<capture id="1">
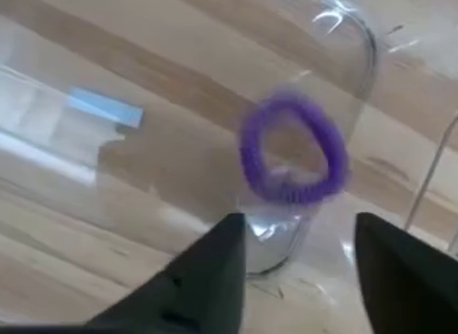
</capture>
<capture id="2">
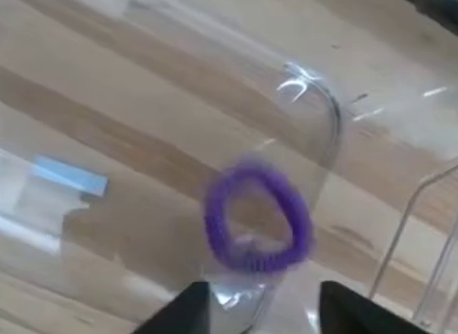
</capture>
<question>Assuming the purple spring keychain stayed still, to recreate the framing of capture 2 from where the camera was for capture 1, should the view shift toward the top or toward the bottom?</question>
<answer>Toward the top</answer>
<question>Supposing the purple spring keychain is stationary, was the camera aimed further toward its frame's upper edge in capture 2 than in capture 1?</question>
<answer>Yes</answer>
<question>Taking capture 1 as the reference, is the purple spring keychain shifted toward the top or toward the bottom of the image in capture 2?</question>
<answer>Toward the bottom</answer>
